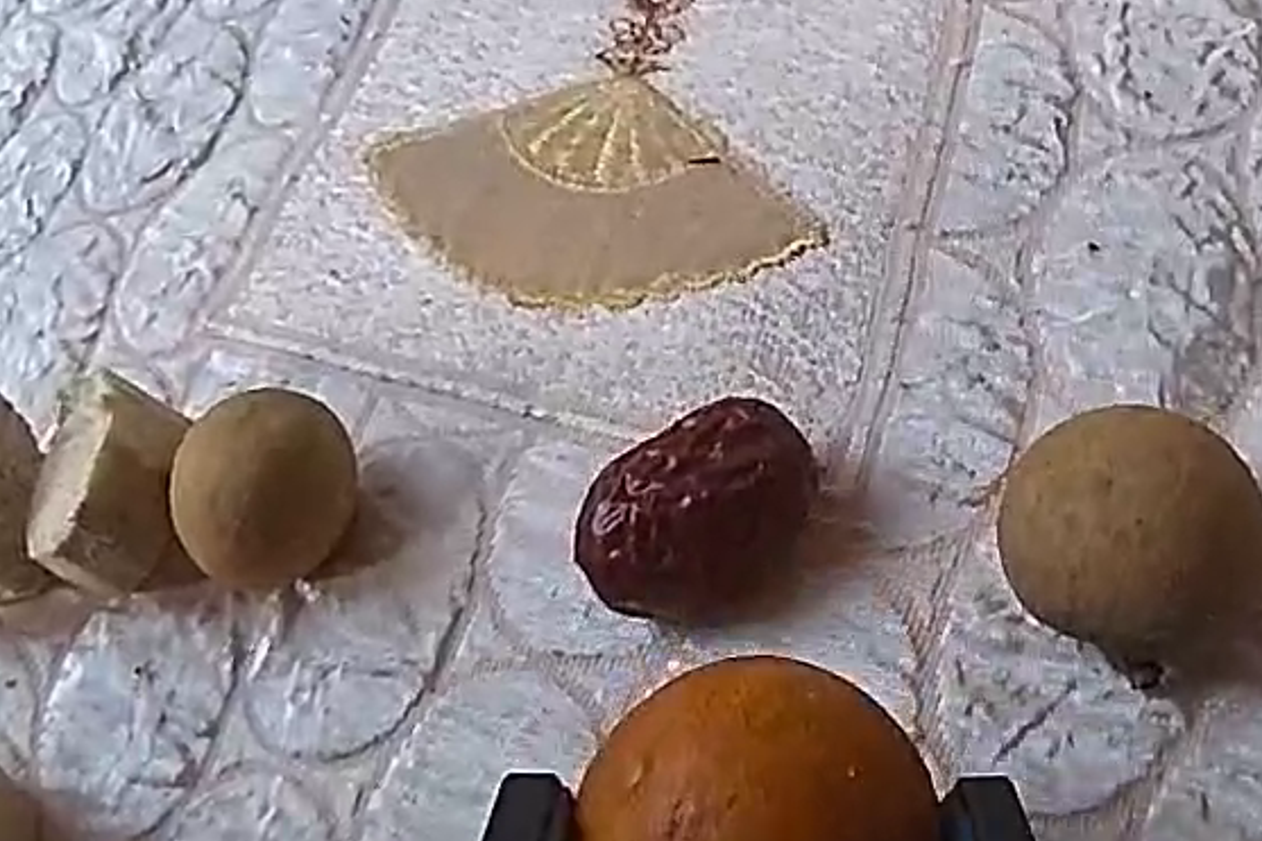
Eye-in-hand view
Q1. What's the range from the camera to the red date at (687,531)? Measure in cm.
A1. 15.2 centimeters.

Q2. If I'm looking through this camera, how far away is the small orange at (762,837)? Measure in cm.
A2. 10.5 centimeters.

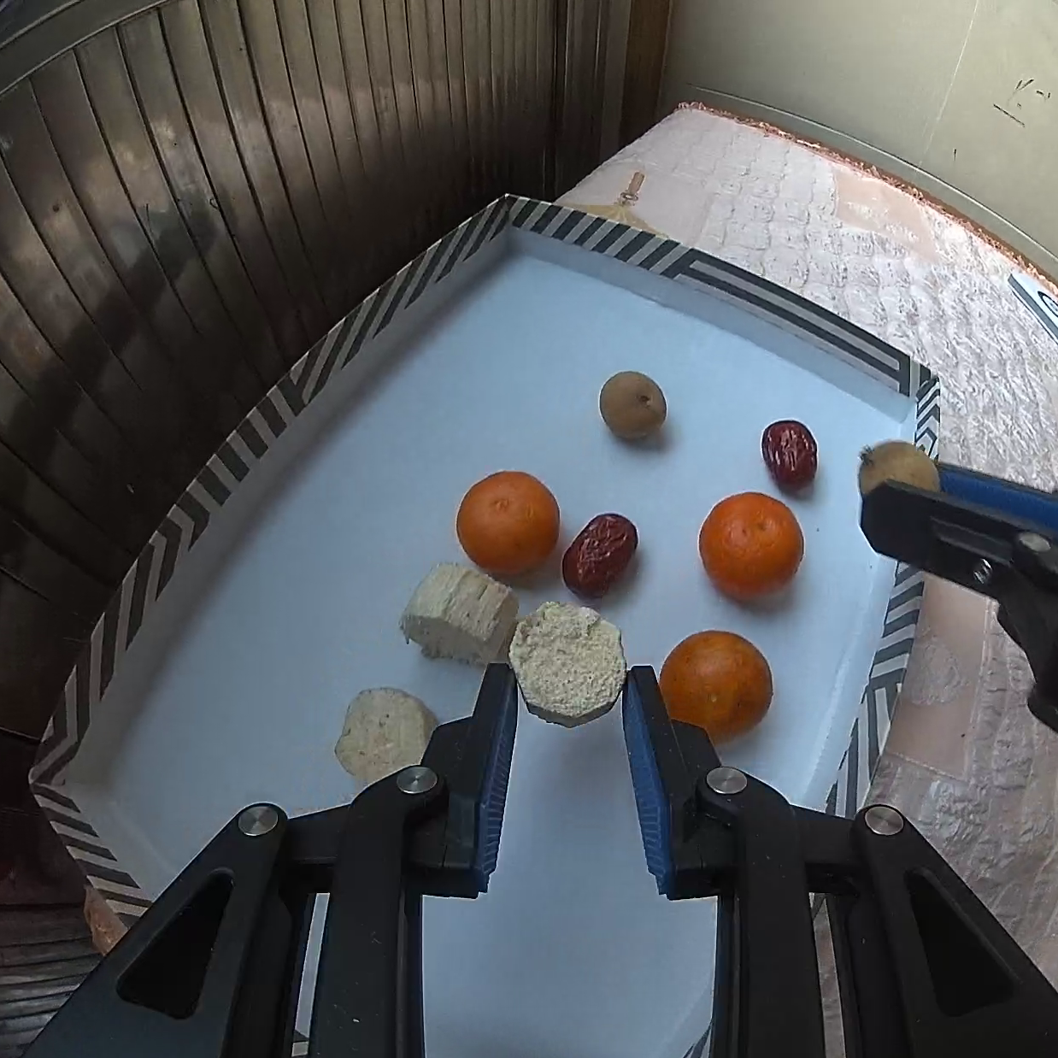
Q3. What's the range from the camera to the round brown fruit at (632,402)? Measure in cm.
A3. 17.8 centimeters.

